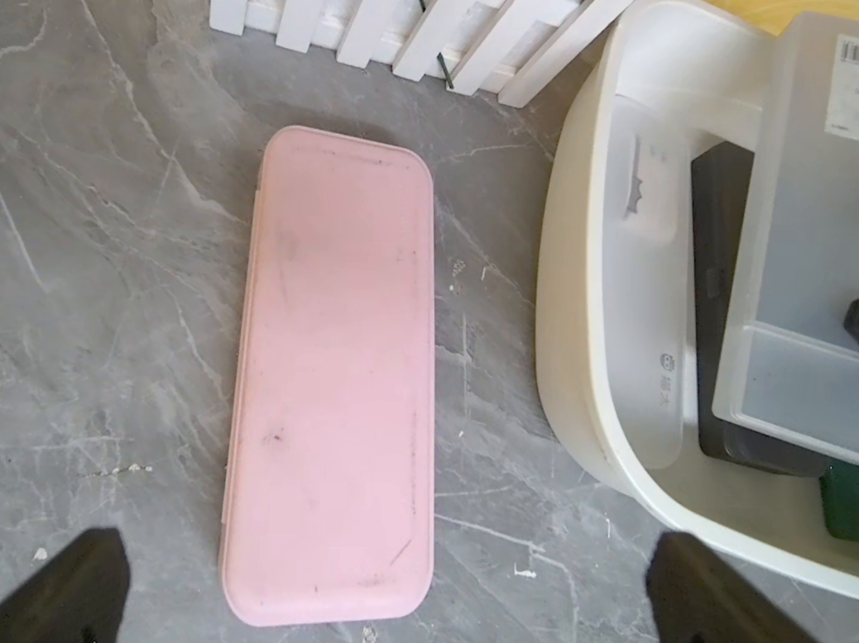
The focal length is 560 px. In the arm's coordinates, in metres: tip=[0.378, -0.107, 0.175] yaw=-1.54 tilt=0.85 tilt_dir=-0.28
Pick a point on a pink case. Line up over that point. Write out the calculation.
Pink case: pixel (326, 554)
Going straight down, the gripper lands at: (260, 499)
Gap right in the image ≈ 0.028 m
Gap up in the image ≈ -0.020 m
Image right, in the arm's axes = (cos(yaw), sin(yaw)) = (cos(-1.54), sin(-1.54)) = (0.031, -1.000)
Image up, in the arm's axes = (-sin(yaw), cos(yaw)) = (1.000, 0.031)
Move = gap right × image right + gap up × image up = 0.028 × (0.031, -1.000) + (-0.020) × (1.000, 0.031) = (-0.019, -0.029) m
Goal = tip + move = (0.378, -0.107) + (-0.019, -0.029) = (0.359, -0.136) m
Distance to move = √((-0.019)² + (-0.029)²) = 0.035 m
Lined up before moving (within 0.02 m)? 0.035 ≥ 0.02, so no
